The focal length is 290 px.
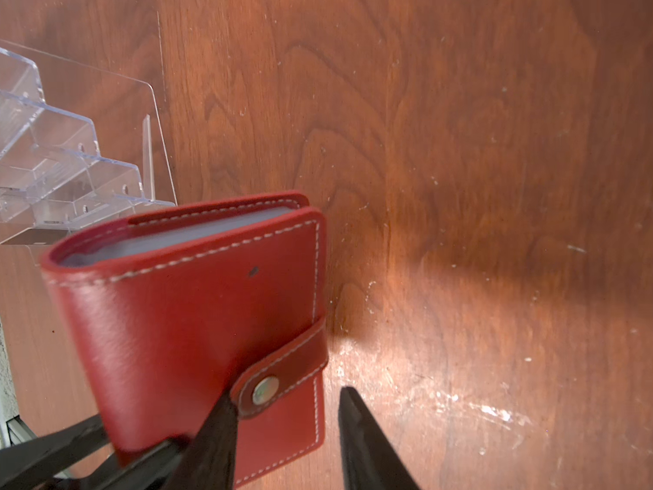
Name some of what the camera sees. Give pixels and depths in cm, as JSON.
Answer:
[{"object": "card holder", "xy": [182, 322], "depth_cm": 7.1}]

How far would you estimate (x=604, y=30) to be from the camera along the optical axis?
4.02 inches

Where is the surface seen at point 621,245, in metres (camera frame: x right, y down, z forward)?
(0.095, 0.000, 0.110)

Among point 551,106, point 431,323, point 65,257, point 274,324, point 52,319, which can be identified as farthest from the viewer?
point 52,319

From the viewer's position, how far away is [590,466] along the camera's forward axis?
0.124m

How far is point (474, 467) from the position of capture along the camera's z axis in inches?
5.59

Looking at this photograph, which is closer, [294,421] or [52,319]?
[294,421]

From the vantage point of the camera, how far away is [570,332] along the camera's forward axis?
0.391 ft

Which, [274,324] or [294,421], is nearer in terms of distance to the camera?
[274,324]

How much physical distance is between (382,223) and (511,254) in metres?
0.050

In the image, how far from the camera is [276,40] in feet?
0.482

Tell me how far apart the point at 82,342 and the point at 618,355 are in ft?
0.541

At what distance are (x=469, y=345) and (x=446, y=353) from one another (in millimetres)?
10

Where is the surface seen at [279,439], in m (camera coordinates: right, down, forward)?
(-0.019, 0.070, 0.113)

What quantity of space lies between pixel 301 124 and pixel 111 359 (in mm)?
125

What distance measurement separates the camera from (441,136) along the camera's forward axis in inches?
4.91

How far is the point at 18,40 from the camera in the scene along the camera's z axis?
266 mm

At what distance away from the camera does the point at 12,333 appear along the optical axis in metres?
0.426
